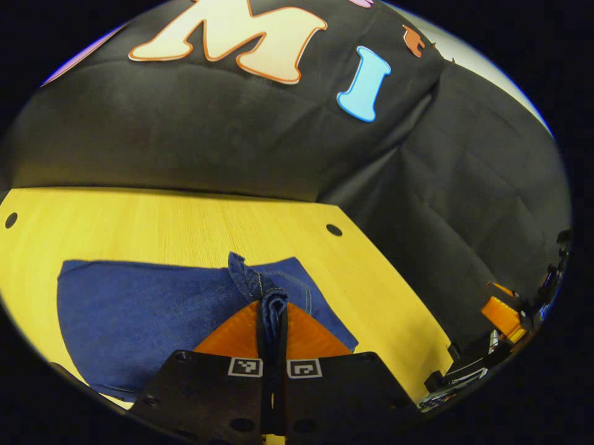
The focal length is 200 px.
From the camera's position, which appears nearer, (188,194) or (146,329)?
(146,329)

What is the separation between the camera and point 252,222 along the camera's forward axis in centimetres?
43.7

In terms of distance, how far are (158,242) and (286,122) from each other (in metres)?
0.37

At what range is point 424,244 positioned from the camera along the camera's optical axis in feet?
2.66

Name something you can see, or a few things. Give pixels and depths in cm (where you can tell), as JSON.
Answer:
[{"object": "blue jeans", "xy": [141, 316], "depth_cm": 14.7}, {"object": "yellow wooden table", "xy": [178, 222], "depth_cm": 33.7}, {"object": "tabletop", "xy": [10, 220]}]

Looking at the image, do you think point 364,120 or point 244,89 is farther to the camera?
point 364,120

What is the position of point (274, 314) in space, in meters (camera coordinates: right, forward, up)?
(-0.014, 0.120, -0.070)

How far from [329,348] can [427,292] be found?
1.04 metres

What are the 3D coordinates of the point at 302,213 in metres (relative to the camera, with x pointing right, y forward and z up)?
(0.017, 0.572, 0.029)

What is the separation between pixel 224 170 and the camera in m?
0.41

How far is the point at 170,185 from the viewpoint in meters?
0.37

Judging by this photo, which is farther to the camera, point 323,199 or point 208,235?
point 323,199

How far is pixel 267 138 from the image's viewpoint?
385 millimetres

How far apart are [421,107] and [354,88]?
0.34 meters

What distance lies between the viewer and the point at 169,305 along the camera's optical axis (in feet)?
0.59

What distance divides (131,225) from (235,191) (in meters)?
0.27

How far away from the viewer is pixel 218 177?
41.9cm

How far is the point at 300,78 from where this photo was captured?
0.963 ft
